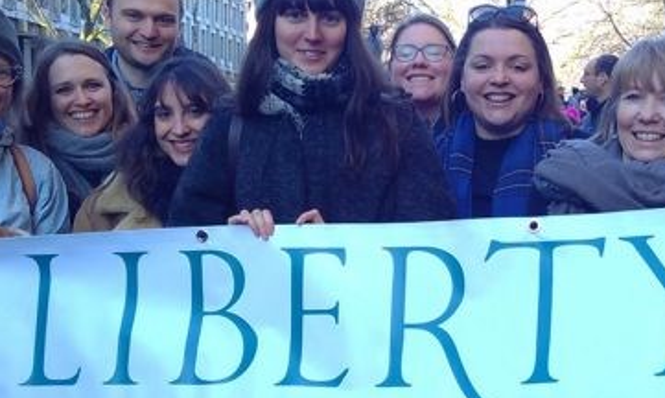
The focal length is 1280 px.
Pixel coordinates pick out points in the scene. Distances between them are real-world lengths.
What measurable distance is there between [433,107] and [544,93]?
94cm

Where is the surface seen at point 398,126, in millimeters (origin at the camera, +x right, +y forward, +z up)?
(172, 3327, 189)

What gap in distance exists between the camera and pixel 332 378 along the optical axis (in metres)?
2.89

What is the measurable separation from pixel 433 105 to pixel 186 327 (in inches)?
79.2

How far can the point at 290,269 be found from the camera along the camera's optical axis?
301 centimetres

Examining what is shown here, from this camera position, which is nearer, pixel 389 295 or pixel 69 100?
pixel 389 295

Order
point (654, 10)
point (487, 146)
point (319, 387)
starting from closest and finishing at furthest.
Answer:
point (319, 387) → point (487, 146) → point (654, 10)

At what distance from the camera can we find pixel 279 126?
334 centimetres

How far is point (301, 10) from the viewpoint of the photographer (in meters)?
3.38

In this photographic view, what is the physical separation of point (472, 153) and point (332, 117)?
0.62m

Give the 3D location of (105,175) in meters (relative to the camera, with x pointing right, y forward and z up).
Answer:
(-0.73, 4.20, 0.07)

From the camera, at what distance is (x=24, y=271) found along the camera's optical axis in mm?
3184

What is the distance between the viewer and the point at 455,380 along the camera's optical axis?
2.81 metres

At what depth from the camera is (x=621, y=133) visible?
3.29m

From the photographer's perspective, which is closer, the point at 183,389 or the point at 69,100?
the point at 183,389

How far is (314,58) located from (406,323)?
0.84m

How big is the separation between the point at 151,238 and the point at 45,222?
663 millimetres

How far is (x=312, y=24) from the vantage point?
3.37 metres

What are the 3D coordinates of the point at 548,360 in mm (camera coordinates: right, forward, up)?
(474, 2787, -355)

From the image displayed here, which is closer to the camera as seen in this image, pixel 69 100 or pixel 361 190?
pixel 361 190

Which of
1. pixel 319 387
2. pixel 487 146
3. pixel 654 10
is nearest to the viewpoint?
pixel 319 387

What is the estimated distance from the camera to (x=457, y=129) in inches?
154

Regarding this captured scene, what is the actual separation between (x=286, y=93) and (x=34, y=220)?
2.75 ft
